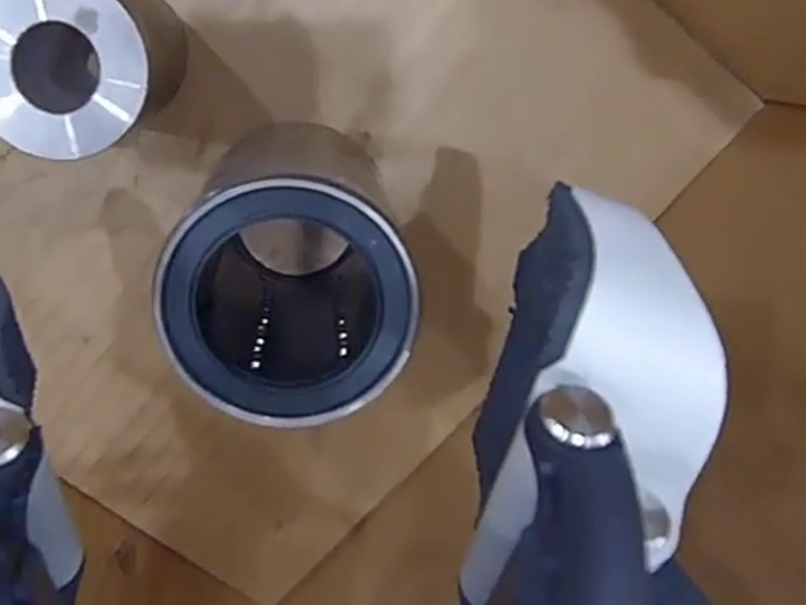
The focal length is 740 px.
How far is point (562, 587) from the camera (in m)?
0.07
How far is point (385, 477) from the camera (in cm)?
23.0
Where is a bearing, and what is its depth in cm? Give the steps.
Position in the image: (288, 375)
Edges: (159, 329), (399, 234)
Apparent span = √((399 - 159)² + (329 - 234)²) = 258 px
True span ≈ 4.8 cm
Distance from the camera = focal length · true span / apparent span = 740 · 4.8 / 258 = 13.8 cm
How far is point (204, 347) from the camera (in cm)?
14.1
